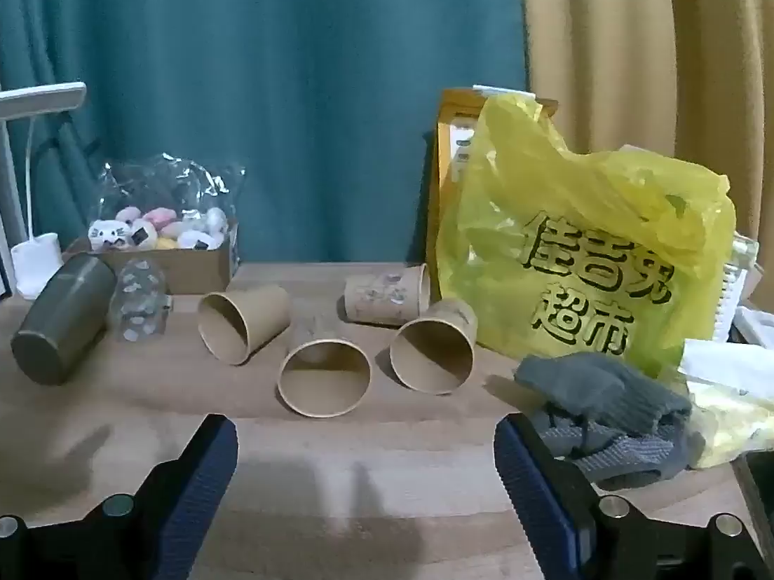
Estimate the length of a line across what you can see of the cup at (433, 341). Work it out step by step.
Physical span ≈ 7.3 cm
Edges: (417, 318), (463, 382)
Apparent span = √((463 − 417)² + (382 − 318)²) = 79 px
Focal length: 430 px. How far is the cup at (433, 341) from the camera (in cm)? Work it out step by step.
Depth = focal length × physical span / apparent span = 430 × 7.3 / 79 = 39.7 cm
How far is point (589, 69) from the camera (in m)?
0.483
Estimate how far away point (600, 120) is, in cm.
51.8
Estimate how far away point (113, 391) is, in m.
0.353
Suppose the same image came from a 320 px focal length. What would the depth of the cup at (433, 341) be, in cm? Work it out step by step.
Depth = focal length × physical span / apparent span = 320 × 7.3 / 79 = 29.6 cm
